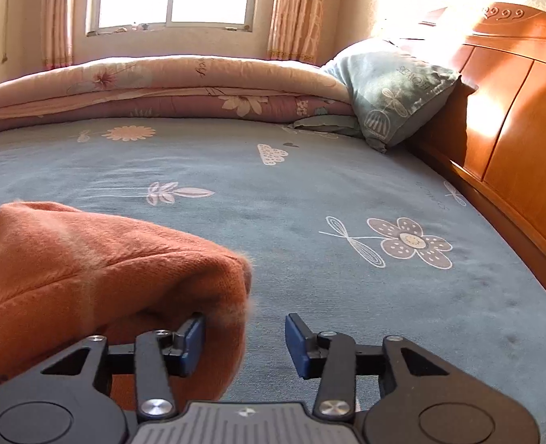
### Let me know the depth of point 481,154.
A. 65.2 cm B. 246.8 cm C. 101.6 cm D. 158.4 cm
A. 65.2 cm

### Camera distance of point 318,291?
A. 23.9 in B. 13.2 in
B. 13.2 in

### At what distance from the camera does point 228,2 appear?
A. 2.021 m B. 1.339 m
A. 2.021 m

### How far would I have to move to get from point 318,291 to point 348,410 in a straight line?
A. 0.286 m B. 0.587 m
A. 0.286 m

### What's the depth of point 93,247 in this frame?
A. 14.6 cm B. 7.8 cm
A. 14.6 cm

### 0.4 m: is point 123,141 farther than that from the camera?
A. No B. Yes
B. Yes

